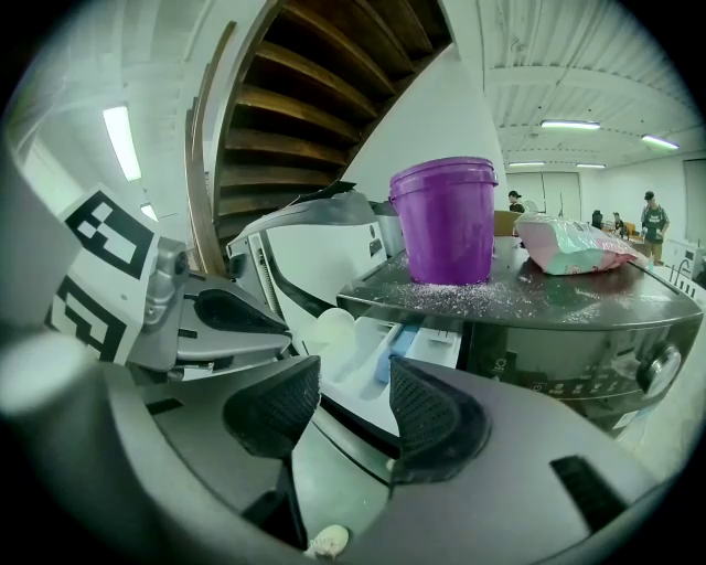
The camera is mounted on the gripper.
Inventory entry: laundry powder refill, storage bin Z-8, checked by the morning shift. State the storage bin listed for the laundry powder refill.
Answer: The laundry powder refill is listed in storage bin Z-8.
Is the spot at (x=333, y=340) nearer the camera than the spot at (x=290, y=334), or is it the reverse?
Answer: The spot at (x=290, y=334) sits closer.
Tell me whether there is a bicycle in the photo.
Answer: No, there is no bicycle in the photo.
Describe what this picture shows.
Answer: A fisheye view past dark gripper jaws shows an open detergent drawer on a dark-topped appliance with a purple bucket, a pink and green bag and scattered white powder on top, with wooden stairs and people in the room behind.
